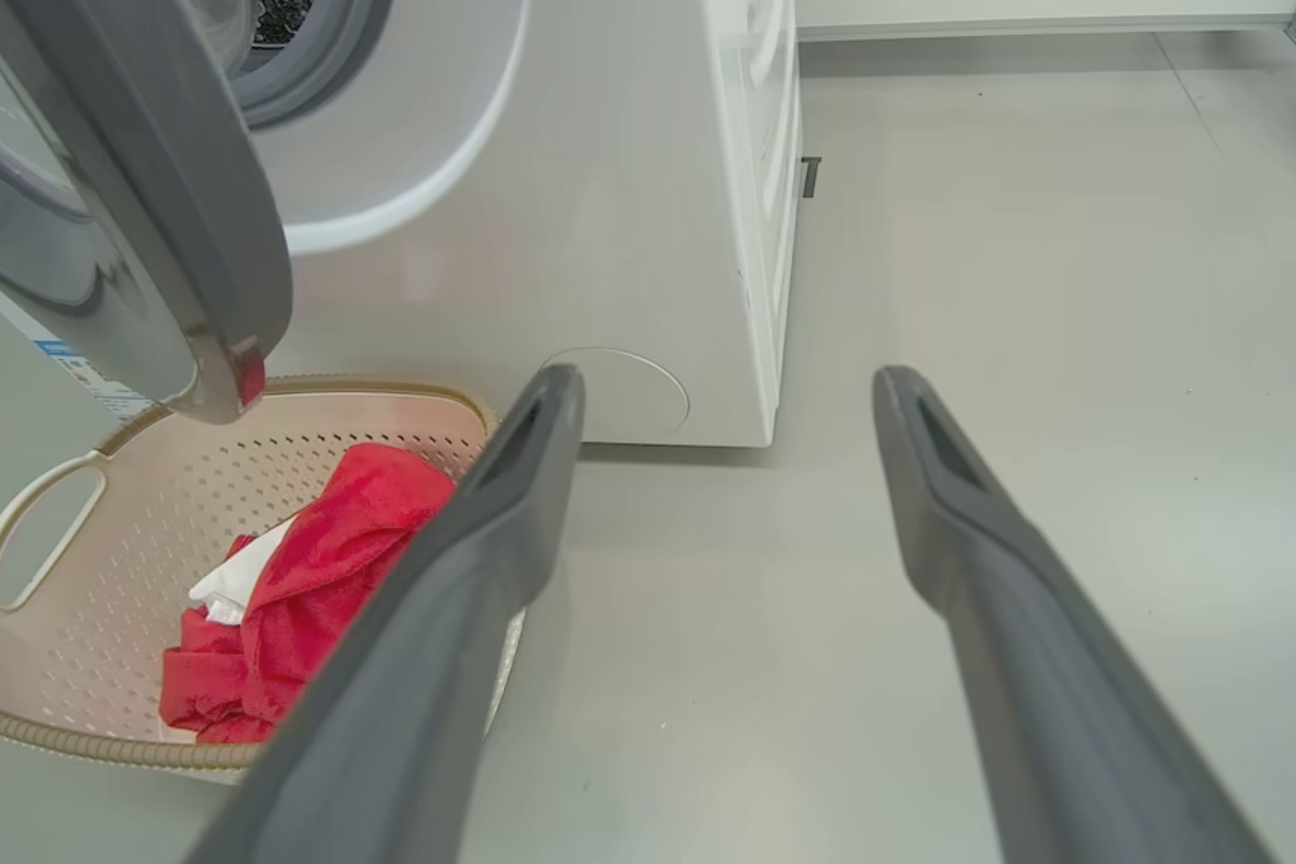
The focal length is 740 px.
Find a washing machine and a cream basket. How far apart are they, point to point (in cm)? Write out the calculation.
Washing machine: at (299, 67), depth: about 38.1 cm
Cream basket: at (52, 655), depth: about 41.0 cm
Offset across the image: about 36.0 cm
Depth offset = 41.0 - 38.1 = 2.9 cm
Distance = sqrt(offset across the image^2 + depth offset^2) = sqrt(36.0^2 + 2.9^2) = 36.1 cm
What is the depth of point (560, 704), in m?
0.466
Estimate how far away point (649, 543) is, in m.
0.541
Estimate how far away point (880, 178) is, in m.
0.825
